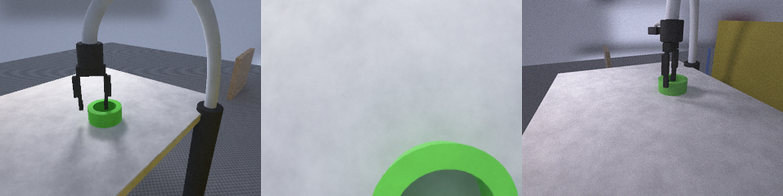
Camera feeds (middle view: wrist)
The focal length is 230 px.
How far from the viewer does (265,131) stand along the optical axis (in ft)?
0.71

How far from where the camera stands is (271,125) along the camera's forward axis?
21.6 centimetres

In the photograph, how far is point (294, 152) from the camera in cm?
21.0

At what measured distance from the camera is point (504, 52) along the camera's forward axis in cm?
20.2

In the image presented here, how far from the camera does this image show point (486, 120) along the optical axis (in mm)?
195

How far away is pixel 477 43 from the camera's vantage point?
206mm

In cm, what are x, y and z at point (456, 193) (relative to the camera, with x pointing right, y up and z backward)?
(5.7, -8.4, -18.8)

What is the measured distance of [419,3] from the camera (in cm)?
21.8

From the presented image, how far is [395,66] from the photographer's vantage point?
21.1 centimetres

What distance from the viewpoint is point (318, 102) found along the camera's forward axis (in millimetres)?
214
